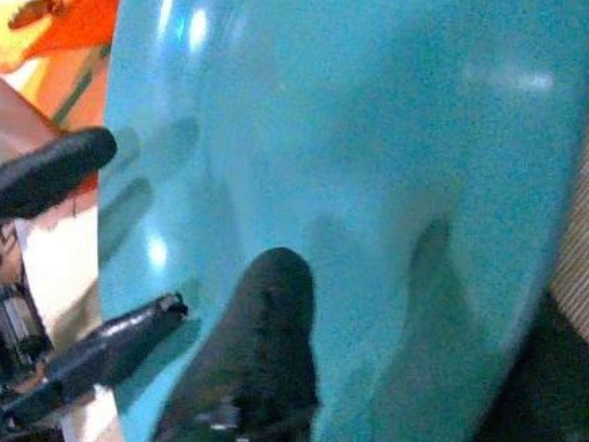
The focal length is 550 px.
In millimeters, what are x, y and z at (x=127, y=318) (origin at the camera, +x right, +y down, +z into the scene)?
(-56, 33, 188)

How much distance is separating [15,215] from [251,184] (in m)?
0.098

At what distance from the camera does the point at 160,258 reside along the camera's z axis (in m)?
0.209

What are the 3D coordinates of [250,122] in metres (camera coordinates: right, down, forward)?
(-0.015, -0.034, 0.191)

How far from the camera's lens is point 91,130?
21.5cm

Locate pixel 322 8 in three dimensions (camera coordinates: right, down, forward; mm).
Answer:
(8, -63, 164)

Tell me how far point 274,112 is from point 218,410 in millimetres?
129

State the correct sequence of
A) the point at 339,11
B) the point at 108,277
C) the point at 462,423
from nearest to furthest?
1. the point at 462,423
2. the point at 339,11
3. the point at 108,277

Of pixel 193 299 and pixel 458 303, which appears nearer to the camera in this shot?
pixel 458 303

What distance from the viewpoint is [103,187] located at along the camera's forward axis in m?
0.233

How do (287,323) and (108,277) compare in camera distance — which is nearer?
(287,323)

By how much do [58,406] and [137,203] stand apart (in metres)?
0.079

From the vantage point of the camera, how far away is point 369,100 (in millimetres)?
139

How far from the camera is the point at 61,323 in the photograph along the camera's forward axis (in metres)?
0.280

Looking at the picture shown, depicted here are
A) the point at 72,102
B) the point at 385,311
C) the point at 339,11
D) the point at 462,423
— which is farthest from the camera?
the point at 72,102

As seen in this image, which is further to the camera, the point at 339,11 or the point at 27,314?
the point at 27,314

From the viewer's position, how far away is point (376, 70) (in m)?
0.139

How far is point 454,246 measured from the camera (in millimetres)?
71

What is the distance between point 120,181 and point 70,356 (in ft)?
0.242

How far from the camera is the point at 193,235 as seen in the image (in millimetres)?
203

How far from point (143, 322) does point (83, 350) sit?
2.3 centimetres

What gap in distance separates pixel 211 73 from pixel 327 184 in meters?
0.091

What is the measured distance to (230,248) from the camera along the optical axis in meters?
0.184
